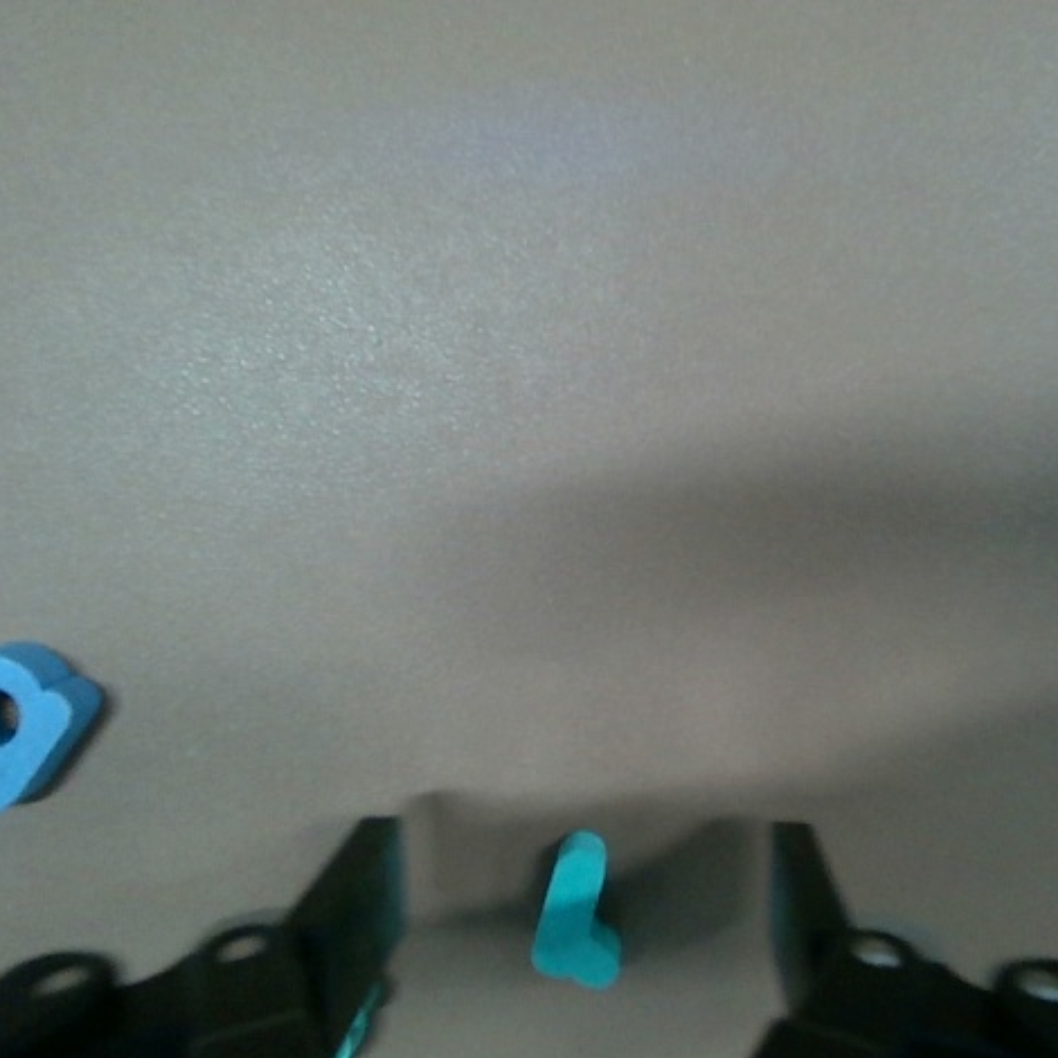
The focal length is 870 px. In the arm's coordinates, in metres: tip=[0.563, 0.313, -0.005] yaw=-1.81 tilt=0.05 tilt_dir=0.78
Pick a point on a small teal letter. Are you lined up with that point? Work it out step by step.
Small teal letter: at (575, 915)
Going straight down, the gripper lands at: (592, 860)
Offset right in the image: about -0.002 m
Offset up in the image: about -0.007 m
Image right, in the arm's axes = (cos(yaw), sin(yaw)) = (cos(-1.81), sin(-1.81)) = (-0.237, -0.972)
Image up, in the arm's axes = (-sin(yaw), cos(yaw)) = (0.972, -0.237)
Move = offset right * image right + offset up * image up = -0.002 * (-0.237, -0.972) + (-0.007) * (0.972, -0.237) = (-0.006, 0.004) m
Goal = tip + move = (0.563, 0.313) + (-0.006, 0.004) = (0.557, 0.317) m
Distance to move = sqrt((-0.006)^2 + 0.004^2) = 0.007 m
Lined up (within 0.02 m)? 0.007 < 0.02, so yes
